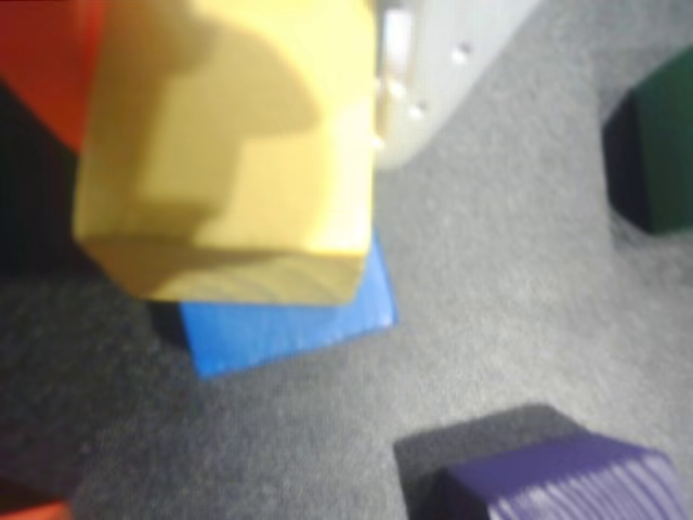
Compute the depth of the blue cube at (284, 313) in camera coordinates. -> The blue cube at (284, 313) sits about 0.08 m away.
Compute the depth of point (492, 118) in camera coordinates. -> Point (492, 118) sits about 0.10 m away.
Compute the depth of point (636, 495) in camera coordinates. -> Point (636, 495) sits about 0.07 m away.
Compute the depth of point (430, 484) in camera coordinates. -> Point (430, 484) sits about 0.09 m away.
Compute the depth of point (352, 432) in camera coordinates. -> Point (352, 432) sits about 0.09 m away.
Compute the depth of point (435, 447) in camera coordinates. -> Point (435, 447) sits about 0.09 m away.
